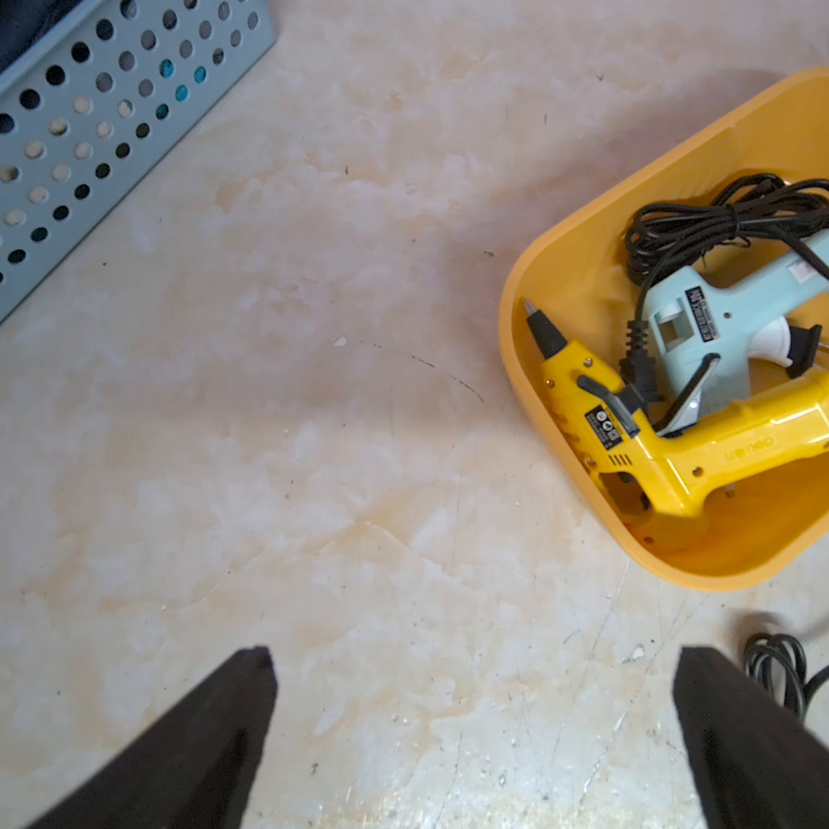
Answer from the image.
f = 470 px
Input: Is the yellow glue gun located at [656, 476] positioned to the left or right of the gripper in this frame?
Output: Right
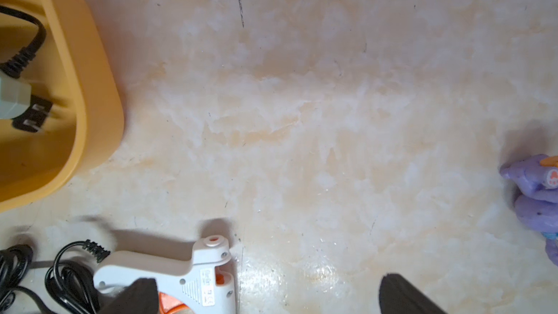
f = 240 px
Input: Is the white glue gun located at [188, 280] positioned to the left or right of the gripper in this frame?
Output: Left
